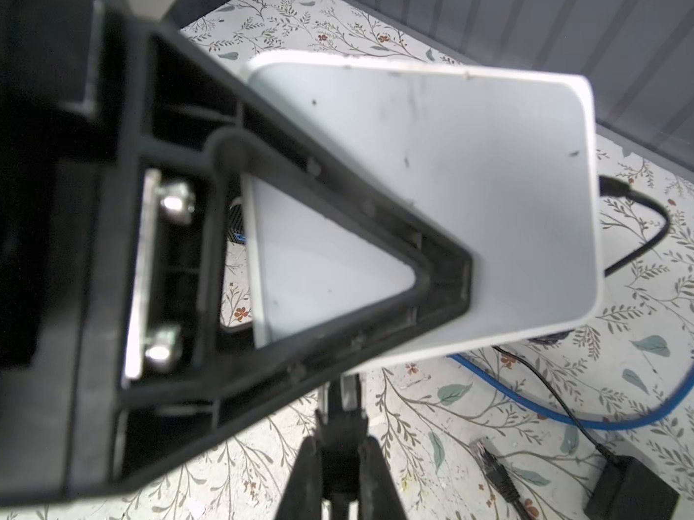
How far into the scene is point (298, 165), counting from the camera? Reply in plain English.
Answer: That's 0.067 metres.
Distance of point (685, 326) from the lens? Reply in plain English.
Answer: I'd estimate 0.312 metres.
How distant is the switch at (449, 171) from the small black adapter at (628, 509)? Reply in plain English.
Answer: 0.288 metres
Is point (547, 55) nearer to the camera than point (164, 166), or the other way round? Reply in plain English.
Answer: That would be point (164, 166).
In terms of distance to the camera, which is greater: the switch at (449, 171) or the small black adapter at (628, 509)? Reply in plain English.
Answer: The small black adapter.
Depth to the loose black network plug at (495, 468), please. Reply in plain English.
Answer: 0.252 metres or so.
